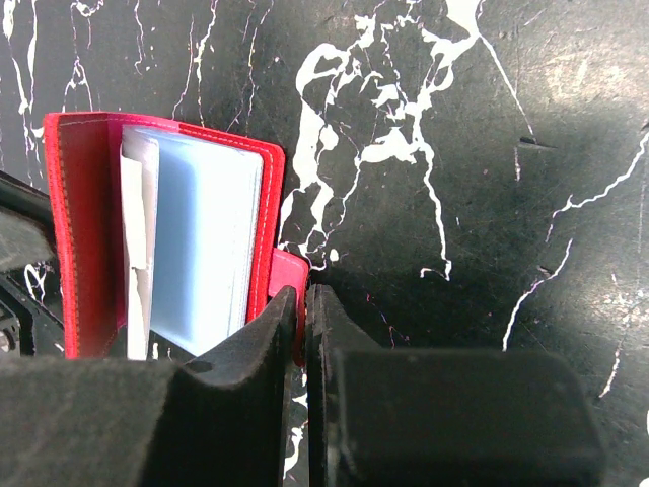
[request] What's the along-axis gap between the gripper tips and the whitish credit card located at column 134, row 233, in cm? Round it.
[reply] 3 cm.
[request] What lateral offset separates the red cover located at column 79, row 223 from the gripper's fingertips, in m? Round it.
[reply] Left 0.07 m.
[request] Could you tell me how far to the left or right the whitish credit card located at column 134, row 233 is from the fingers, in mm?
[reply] Left 73 mm.
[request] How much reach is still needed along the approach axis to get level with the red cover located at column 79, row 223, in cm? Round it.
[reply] 1 cm.
